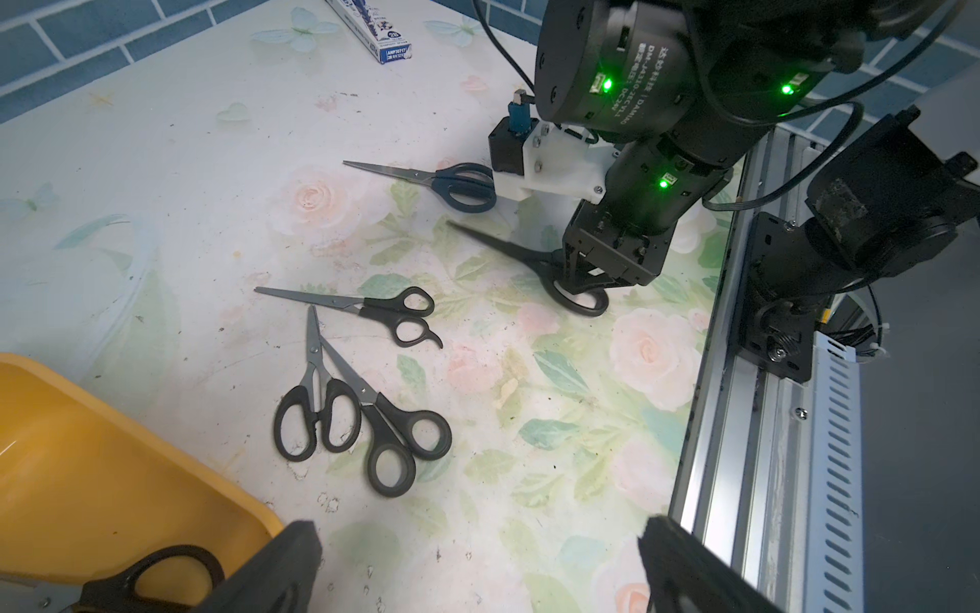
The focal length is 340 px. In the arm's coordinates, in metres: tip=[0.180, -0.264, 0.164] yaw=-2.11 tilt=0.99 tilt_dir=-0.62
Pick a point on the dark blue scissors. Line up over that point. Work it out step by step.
Dark blue scissors: pixel (464, 180)
Going straight down, the gripper lands at: (450, 531)
Error right in the image: about 0.002 m
Error up in the image: about 0.301 m
Image right, in the arm's axes = (cos(yaw), sin(yaw)) = (cos(-2.11), sin(-2.11)) = (-0.513, -0.858)
Image up, in the arm's axes = (-sin(yaw), cos(yaw)) = (0.858, -0.513)
Move = error right * image right + error up * image up = 0.002 * (-0.513, -0.858) + 0.301 * (0.858, -0.513) = (0.257, -0.156) m
New position = tip + move = (0.180, -0.264) + (0.257, -0.156) = (0.437, -0.420) m
Distance to move = sqrt(0.257^2 + (-0.156)^2) = 0.301 m
Already lined up (within 0.02 m)? 0.301 >= 0.02, so no
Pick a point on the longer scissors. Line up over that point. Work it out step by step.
Longer scissors: pixel (389, 311)
Going straight down, the gripper lands at: (450, 531)
Error right in the image: about -0.058 m
Error up in the image: about 0.151 m
Image right, in the arm's axes = (cos(yaw), sin(yaw)) = (cos(-2.11), sin(-2.11)) = (-0.513, -0.858)
Image up, in the arm's axes = (-sin(yaw), cos(yaw)) = (0.858, -0.513)
Move = error right * image right + error up * image up = -0.058 * (-0.513, -0.858) + 0.151 * (0.858, -0.513) = (0.159, -0.028) m
New position = tip + move = (0.180, -0.264) + (0.159, -0.028) = (0.339, -0.292) m
Distance to move = sqrt(0.159^2 + (-0.028)^2) = 0.161 m
Already lined up (within 0.02 m)? 0.161 >= 0.02, so no
